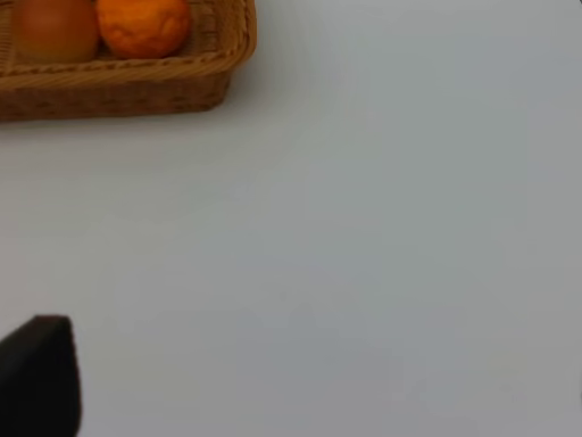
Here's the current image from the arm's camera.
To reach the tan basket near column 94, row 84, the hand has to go left.
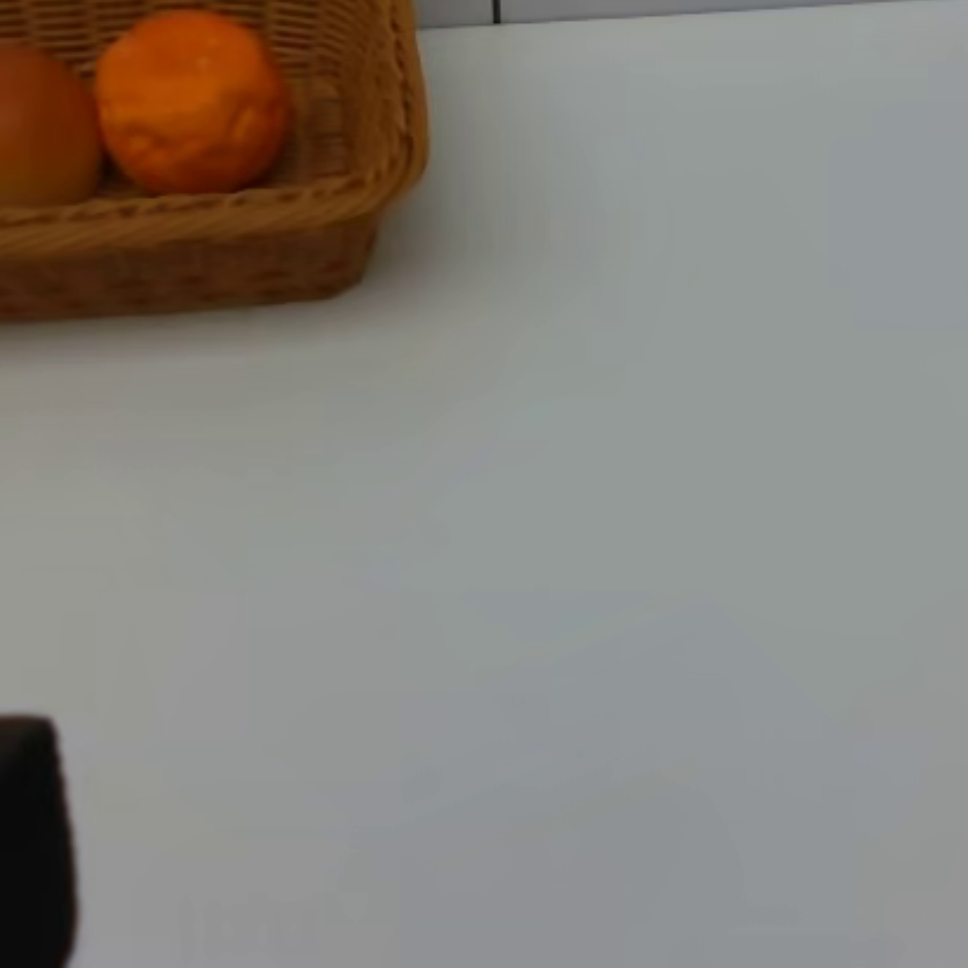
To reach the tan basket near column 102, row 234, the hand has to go left.
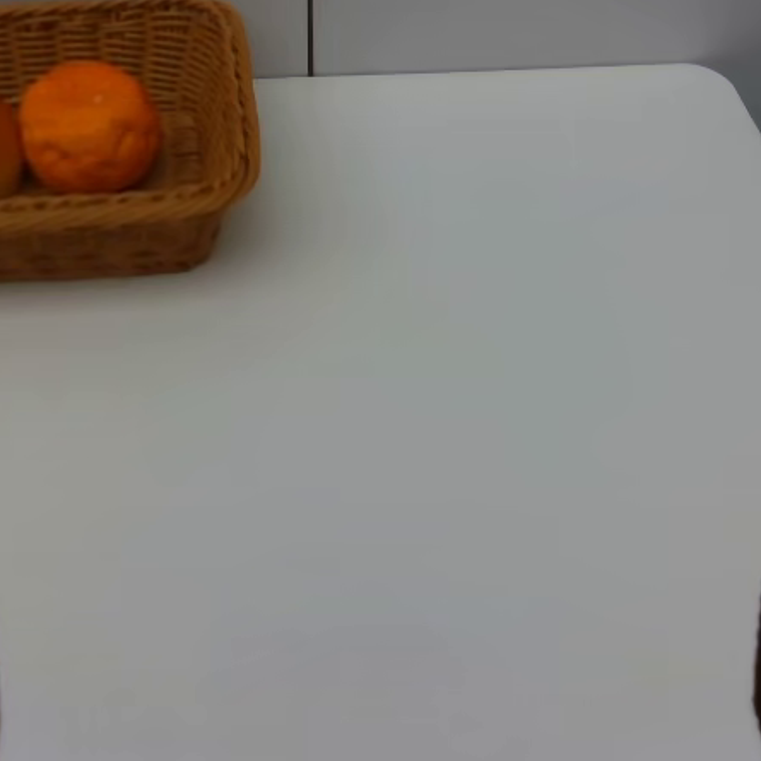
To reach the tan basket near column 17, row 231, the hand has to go left.
